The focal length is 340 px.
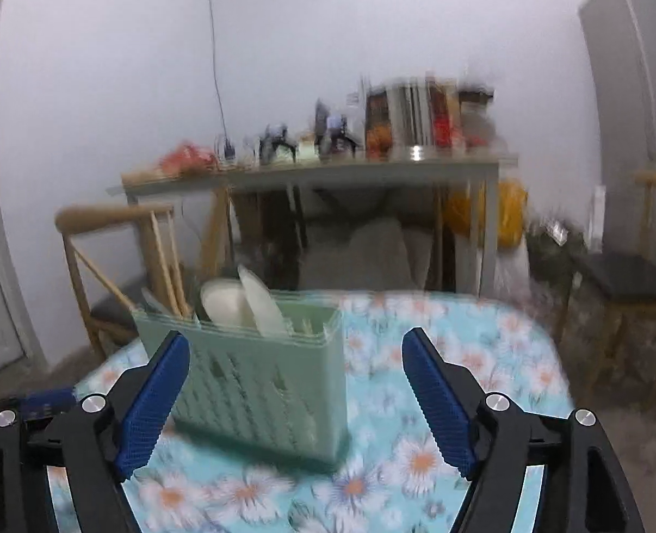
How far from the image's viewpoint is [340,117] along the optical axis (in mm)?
1160

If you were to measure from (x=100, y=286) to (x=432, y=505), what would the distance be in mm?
1723

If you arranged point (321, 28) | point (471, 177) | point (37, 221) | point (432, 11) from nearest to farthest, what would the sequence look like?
point (471, 177), point (37, 221), point (432, 11), point (321, 28)

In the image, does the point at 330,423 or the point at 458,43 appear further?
the point at 458,43

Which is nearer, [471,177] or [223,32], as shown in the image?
[471,177]

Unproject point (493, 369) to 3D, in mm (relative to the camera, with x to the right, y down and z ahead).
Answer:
(192, 119, 341)

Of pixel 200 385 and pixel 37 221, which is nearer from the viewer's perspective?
pixel 200 385

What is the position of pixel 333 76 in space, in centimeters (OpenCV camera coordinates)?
(5.2, -116.1, 182.7)

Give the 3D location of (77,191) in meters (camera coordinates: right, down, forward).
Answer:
(-1.185, -0.347, 1.237)

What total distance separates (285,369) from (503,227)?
147.3cm

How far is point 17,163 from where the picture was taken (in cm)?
90.4

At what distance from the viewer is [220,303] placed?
23.5 cm

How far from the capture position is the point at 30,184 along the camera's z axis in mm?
985

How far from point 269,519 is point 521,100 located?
6.771 feet

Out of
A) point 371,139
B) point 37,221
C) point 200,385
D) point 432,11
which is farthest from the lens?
point 432,11

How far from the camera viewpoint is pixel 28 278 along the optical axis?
1.01 metres

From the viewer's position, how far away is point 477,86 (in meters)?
1.40

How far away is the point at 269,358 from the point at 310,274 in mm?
951

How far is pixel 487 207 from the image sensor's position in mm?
634

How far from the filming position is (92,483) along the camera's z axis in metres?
0.05

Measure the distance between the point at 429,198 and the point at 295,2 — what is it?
157.3 centimetres

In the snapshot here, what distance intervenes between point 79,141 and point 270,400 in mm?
1653

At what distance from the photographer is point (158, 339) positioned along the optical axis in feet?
0.84
